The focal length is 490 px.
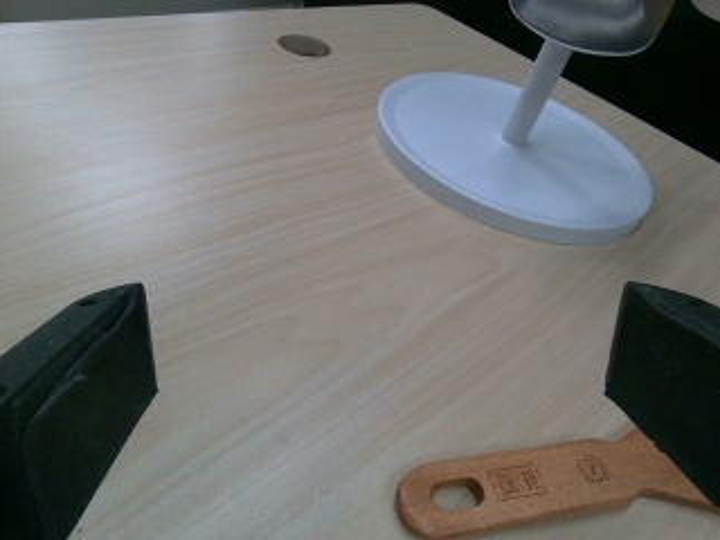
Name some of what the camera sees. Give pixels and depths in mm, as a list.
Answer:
- handle (527,482): 181 mm

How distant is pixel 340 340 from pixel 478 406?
0.06 metres

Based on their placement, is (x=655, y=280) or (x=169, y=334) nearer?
(x=169, y=334)

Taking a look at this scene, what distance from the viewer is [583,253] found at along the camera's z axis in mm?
307

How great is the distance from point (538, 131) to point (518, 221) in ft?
0.42

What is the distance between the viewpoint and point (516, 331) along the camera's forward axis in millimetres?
245

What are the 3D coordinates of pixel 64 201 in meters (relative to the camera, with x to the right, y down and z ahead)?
(-0.149, -0.035, 0.236)

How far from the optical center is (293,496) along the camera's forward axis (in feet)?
0.54

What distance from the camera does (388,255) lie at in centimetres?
26.3

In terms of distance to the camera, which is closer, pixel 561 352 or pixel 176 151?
pixel 561 352

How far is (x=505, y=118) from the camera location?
1.288ft

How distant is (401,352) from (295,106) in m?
0.22

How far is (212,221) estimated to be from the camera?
250 mm

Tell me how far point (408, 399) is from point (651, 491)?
9.8 centimetres

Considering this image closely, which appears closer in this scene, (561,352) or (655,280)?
(561,352)

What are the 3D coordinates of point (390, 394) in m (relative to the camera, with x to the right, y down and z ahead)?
(0.012, 0.052, 0.202)

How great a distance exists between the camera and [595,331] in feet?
0.85

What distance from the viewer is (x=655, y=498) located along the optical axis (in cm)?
19.6
